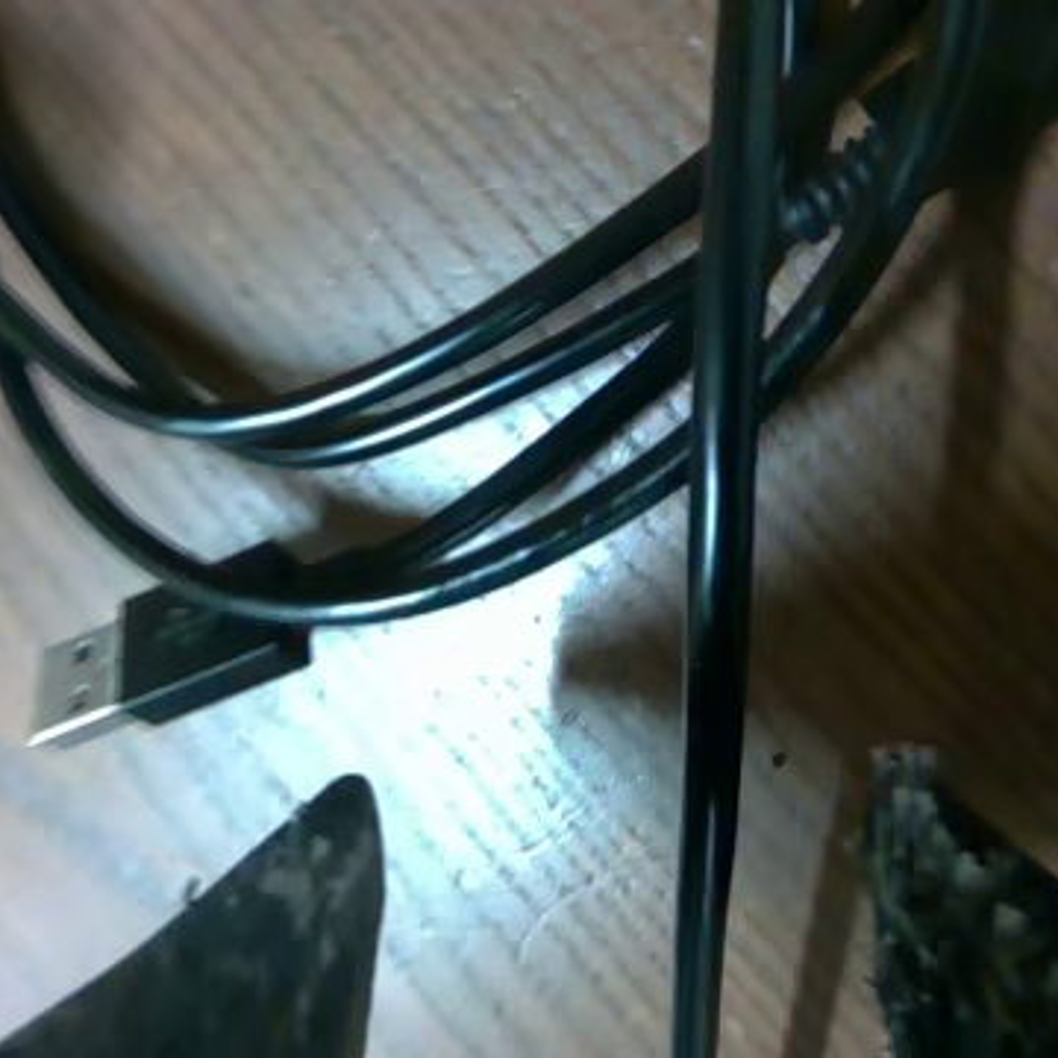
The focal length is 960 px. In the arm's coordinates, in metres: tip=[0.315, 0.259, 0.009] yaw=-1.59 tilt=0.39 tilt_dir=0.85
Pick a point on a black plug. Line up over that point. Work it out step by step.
Black plug: pixel (180, 656)
Going straight down, the gripper lands at: (648, 790)
Gap right in the picture ~ -0.061 m
Gap up in the picture ~ 0.012 m
Picture right, in the arm's axes = (cos(yaw), sin(yaw)) = (cos(-1.59), sin(-1.59)) = (-0.019, -1.000)
Picture up, in the arm's axes = (-sin(yaw), cos(yaw)) = (1.000, -0.019)
Move = gap right * picture right + gap up * picture up = -0.061 * (-0.019, -1.000) + 0.012 * (1.000, -0.019) = (0.013, 0.061) m
Target = tip + move = (0.315, 0.259) + (0.013, 0.061) = (0.328, 0.320) m
Length of the move = sqrt(0.013**2 + 0.061**2) = 0.062 m
Lined up before the move (within 0.02 m)? 0.062 >= 0.02, so no
